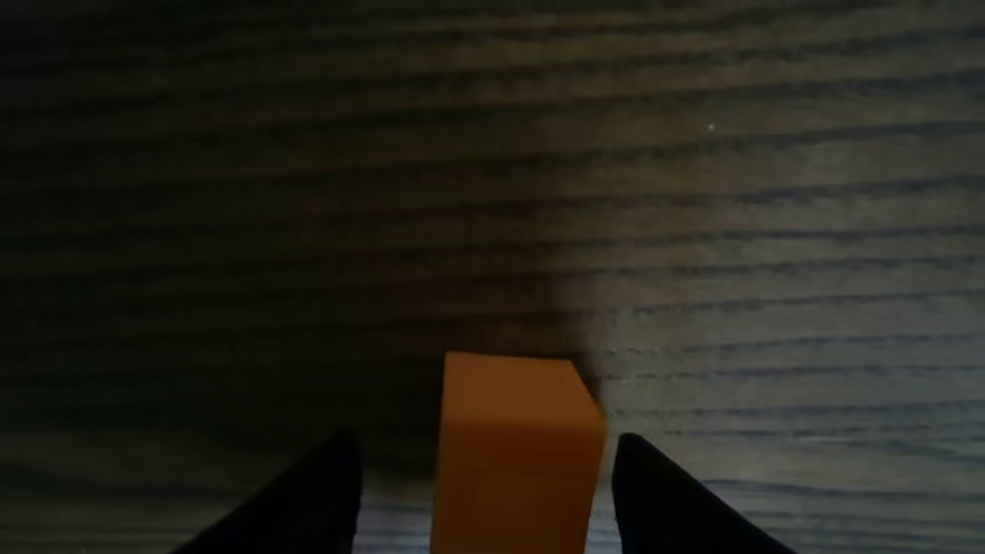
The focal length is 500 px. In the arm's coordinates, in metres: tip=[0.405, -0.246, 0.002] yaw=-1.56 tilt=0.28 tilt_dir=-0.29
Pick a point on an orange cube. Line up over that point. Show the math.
Orange cube: at (516, 463)
Spot straight below the gripper: (484, 461)
Error right in the picture ≈ 0.003 m
Error up in the picture ≈ 0.011 m
Picture right, in the arm's axes = (cos(yaw), sin(yaw)) = (cos(-1.56), sin(-1.56)) = (0.011, -1.000)
Picture up, in the arm's axes = (-sin(yaw), cos(yaw)) = (1.000, 0.011)
Move = error right × picture right + error up × picture up = 0.003 × (0.011, -1.000) + 0.011 × (1.000, 0.011) = (0.011, -0.003) m
Target = tip + move = (0.405, -0.246) + (0.011, -0.003) = (0.416, -0.249) m
Distance to move = √(0.011² + (-0.003)²) = 0.011 m
Lined up to begin with (within 0.02 m)? 0.011 < 0.02, so yes
